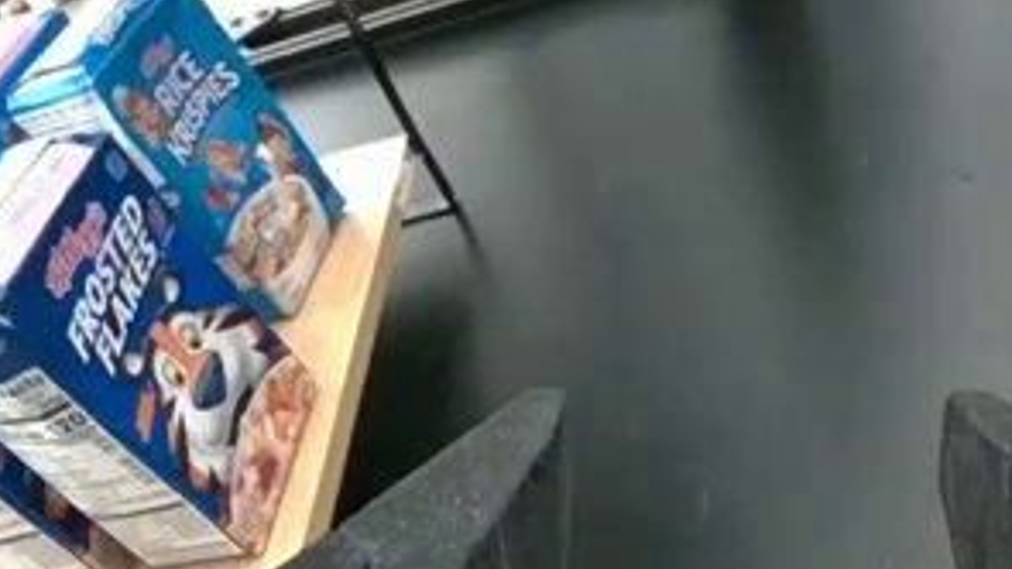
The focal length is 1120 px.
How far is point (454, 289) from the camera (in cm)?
49.2
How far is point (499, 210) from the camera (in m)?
0.526
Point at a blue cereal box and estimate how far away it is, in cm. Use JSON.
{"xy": [73, 323], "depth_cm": 28.8}
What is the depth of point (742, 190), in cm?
48.0
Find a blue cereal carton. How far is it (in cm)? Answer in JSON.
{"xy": [142, 77], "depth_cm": 37.6}
